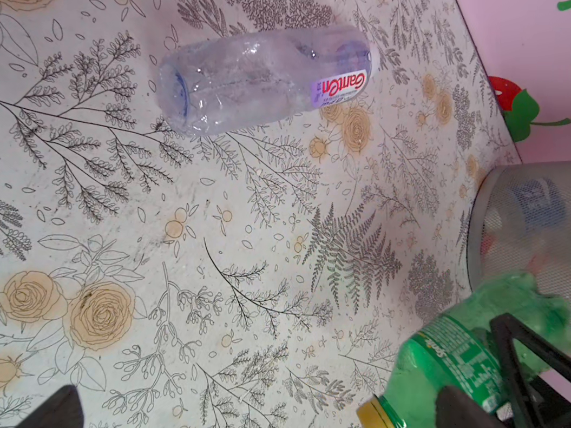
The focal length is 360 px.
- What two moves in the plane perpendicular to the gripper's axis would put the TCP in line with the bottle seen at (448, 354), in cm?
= right: 11.3 / down: 8.7
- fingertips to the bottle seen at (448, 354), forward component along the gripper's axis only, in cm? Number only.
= 9.2
